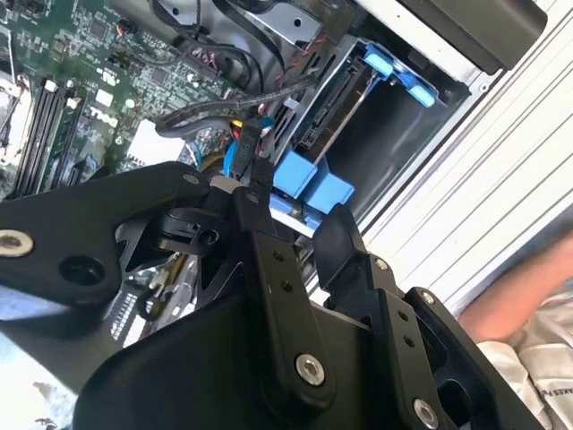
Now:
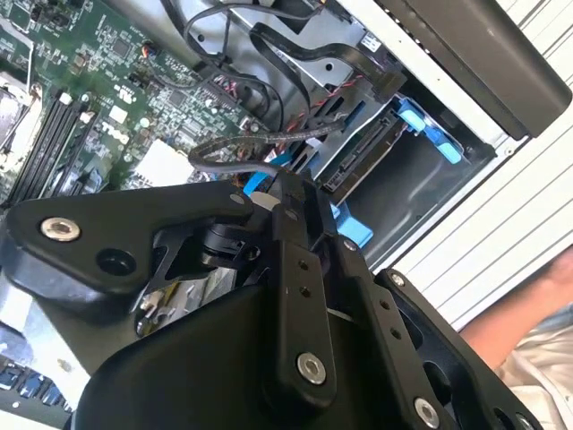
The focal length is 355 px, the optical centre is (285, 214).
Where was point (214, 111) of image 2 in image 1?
[196, 85]
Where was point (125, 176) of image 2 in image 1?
[119, 160]
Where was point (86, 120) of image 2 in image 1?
[73, 106]
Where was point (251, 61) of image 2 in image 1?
[229, 31]
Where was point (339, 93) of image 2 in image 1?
[314, 50]
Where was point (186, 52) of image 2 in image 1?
[161, 27]
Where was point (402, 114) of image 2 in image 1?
[367, 59]
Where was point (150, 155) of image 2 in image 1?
[139, 136]
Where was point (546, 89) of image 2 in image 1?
[517, 14]
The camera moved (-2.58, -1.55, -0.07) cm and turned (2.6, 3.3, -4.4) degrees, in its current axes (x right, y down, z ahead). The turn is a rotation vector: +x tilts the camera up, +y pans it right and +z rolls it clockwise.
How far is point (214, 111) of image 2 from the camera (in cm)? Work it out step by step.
In image 1: (196, 85)
Lens distortion: small
With the camera's turn undone = (196, 85) rotated by (-2.6, -3.3, 4.4) degrees = (185, 94)
Disparity in x = 185 - 214 = -29 px
Pixels from centre = 185 - 285 = -100 px
Depth = (focal length * move right - pixels from centre * move ahead) / disparity = (355 * (-2.58) - (-100) * (-0.07)) / (-29) = (-915.9 - 7) / (-29) = -922.9 / (-29) = 31.8 cm
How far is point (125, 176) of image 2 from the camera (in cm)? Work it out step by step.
In image 1: (119, 160)
Lens distortion: small
With the camera's turn undone = (119, 160) rotated by (-2.6, -3.3, 4.4) degrees = (99, 161)
Disparity in x = 99 - 125 = -26 px
Pixels from centre = 99 - 285 = -186 px
Depth = (focal length * move right - pixels from centre * move ahead) / disparity = (355 * (-2.58) - (-186) * (-0.07)) / (-26) = (-915.9 - 13.02) / (-26) = -928.92 / (-26) = 35.7 cm
